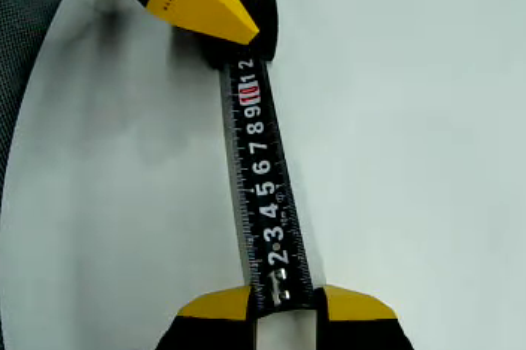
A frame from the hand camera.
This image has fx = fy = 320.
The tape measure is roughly 2.2 cm across.
